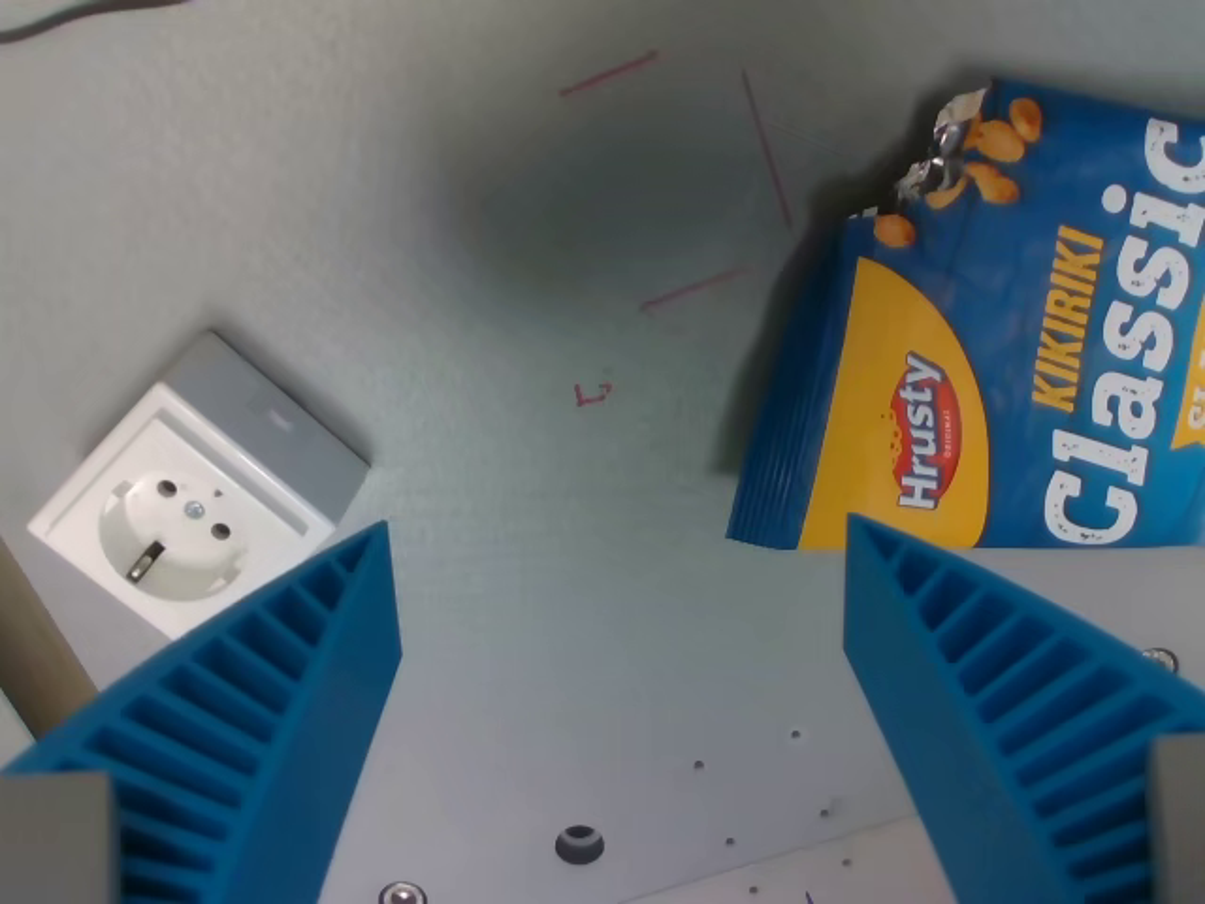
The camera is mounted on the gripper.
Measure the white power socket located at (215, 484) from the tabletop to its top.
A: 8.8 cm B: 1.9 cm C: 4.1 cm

C: 4.1 cm

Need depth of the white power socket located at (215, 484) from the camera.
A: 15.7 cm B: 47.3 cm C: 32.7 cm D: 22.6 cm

C: 32.7 cm

